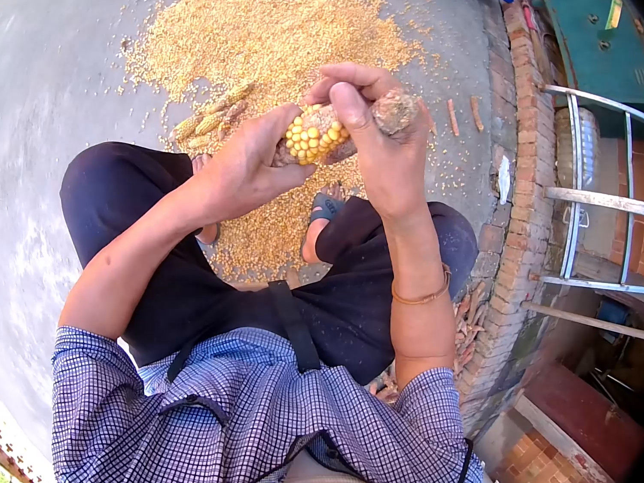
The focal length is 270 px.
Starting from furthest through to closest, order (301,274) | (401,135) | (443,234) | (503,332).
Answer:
1. (503,332)
2. (301,274)
3. (443,234)
4. (401,135)

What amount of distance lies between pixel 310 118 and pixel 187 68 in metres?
0.65

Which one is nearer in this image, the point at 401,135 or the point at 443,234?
the point at 401,135

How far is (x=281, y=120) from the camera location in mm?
191

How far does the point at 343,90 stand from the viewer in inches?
5.87

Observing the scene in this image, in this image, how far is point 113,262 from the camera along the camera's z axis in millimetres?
183

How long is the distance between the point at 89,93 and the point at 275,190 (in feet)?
2.79

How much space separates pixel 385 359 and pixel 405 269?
0.660ft

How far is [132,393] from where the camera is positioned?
7.83 inches

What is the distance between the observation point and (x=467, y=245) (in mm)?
309

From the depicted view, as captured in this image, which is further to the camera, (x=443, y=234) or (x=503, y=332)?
(x=503, y=332)

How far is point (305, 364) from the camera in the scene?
1.109ft

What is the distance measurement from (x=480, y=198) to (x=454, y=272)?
0.74 metres

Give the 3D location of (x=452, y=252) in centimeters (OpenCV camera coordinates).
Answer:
(16.6, 1.4, 30.6)

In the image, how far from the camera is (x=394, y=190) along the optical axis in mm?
184

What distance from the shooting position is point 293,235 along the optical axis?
0.75 meters

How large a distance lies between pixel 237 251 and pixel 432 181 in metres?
0.66

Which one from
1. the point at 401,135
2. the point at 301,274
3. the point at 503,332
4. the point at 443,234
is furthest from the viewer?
the point at 503,332

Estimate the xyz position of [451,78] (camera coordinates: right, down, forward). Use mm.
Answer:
(486, -582, 744)

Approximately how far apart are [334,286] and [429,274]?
0.19 metres

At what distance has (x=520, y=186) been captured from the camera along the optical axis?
33.65 inches

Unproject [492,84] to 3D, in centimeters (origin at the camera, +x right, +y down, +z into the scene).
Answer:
(72.8, -63.8, 78.6)

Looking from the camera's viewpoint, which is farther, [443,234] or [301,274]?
[301,274]
